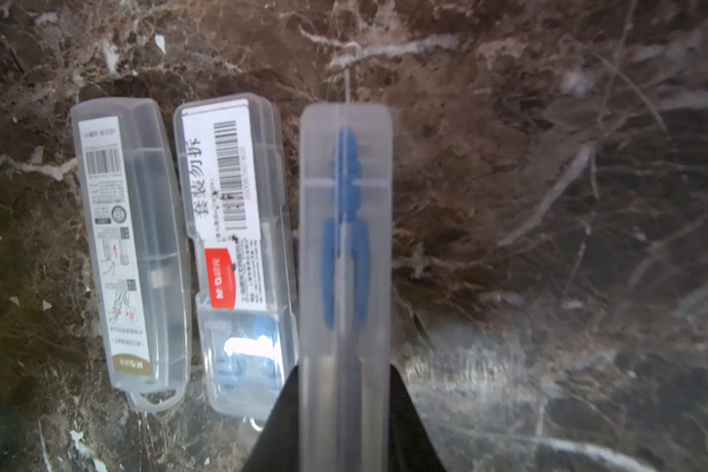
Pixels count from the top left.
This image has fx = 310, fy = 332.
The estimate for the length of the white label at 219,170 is 3 in.
